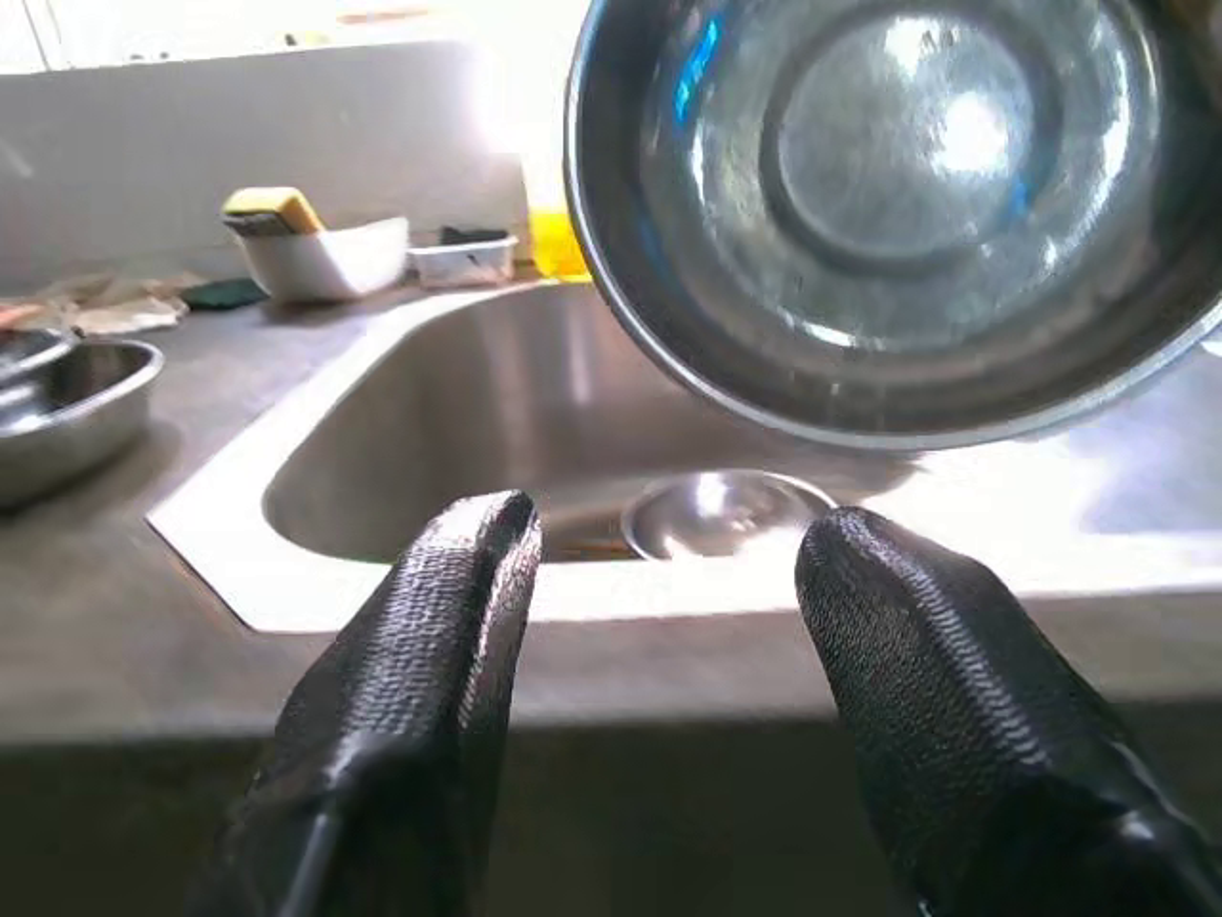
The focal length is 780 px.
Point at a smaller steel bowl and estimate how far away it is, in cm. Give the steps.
Position in the image: (79, 409)
Edge pixels: (45, 363), (98, 462)
Size in the image = sqrt((98 - 45)^2 + (462 - 363)^2) = 112 px
Real size: about 4.6 cm
Distance = focal length * real size / size in the image = 780 * 4.6 / 112 = 32.0 cm
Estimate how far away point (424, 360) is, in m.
0.54
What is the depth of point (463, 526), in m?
0.08
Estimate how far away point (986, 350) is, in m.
0.17
